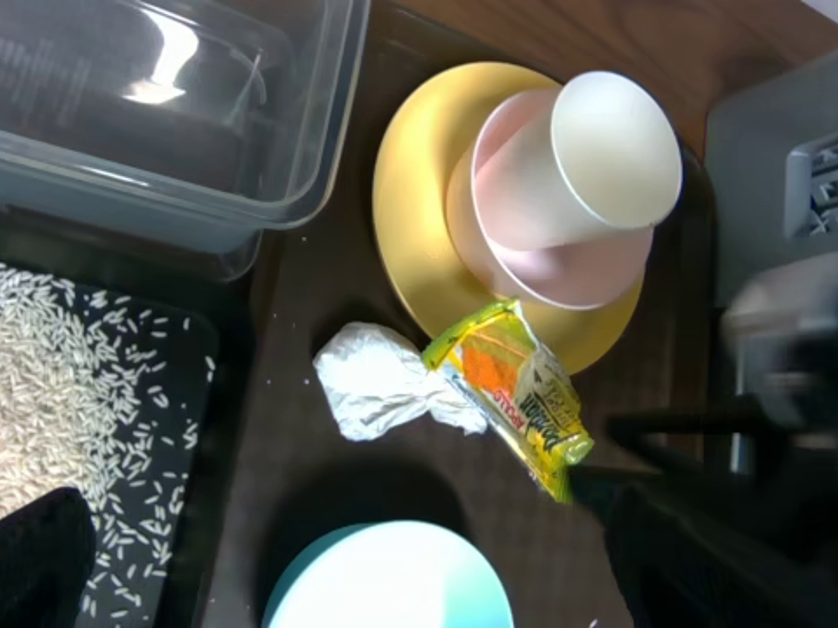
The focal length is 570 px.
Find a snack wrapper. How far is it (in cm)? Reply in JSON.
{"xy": [489, 356], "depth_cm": 27.5}
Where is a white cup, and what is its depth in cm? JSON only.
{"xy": [578, 184], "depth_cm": 24.8}
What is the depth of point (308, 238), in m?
0.293
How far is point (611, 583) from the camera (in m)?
0.335
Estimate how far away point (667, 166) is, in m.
0.269
